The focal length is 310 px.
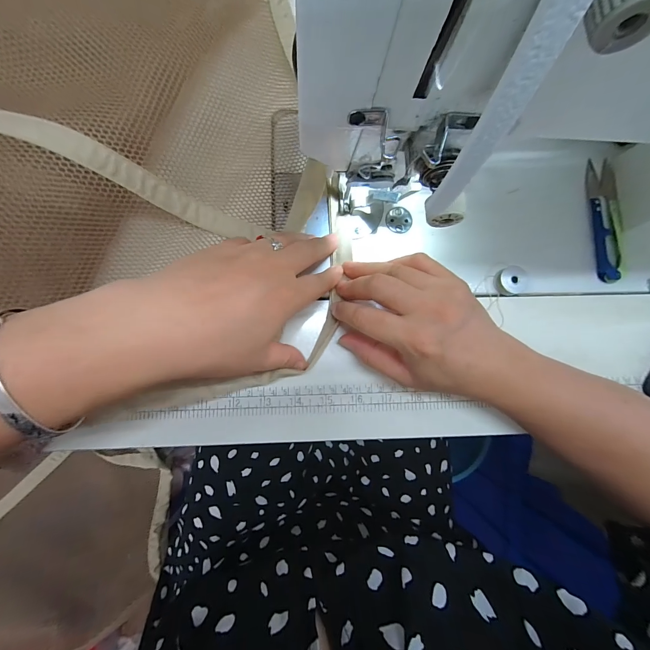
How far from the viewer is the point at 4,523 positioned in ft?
1.407

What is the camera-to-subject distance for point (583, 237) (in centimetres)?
28.8

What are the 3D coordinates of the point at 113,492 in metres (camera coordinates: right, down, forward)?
(-0.311, 0.245, 0.447)

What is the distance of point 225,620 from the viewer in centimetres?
20.1

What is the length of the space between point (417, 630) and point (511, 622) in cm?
5.8

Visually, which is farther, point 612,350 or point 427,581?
point 612,350

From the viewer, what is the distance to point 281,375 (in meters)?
0.246

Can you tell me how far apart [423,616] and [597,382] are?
0.674 feet

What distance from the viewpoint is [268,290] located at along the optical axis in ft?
0.607

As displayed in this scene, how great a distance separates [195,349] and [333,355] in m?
0.132

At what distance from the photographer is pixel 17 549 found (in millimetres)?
419

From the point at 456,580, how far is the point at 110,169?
1.230 feet

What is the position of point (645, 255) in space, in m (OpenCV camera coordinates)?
(0.292, -0.064, 0.283)

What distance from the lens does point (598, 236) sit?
0.287 metres

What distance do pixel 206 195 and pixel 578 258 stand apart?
13.51 inches

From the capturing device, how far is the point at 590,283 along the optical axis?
0.944 feet

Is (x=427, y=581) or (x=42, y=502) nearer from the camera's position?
(x=427, y=581)

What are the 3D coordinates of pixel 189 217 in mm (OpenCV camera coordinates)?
(-117, -93, 259)

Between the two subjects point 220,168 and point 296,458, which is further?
point 296,458

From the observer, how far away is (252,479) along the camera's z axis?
1.144ft

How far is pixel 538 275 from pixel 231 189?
0.287 meters

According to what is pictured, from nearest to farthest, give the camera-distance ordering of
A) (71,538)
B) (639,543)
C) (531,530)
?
1. (639,543)
2. (71,538)
3. (531,530)

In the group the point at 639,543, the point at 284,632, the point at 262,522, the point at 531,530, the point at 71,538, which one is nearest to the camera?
the point at 284,632
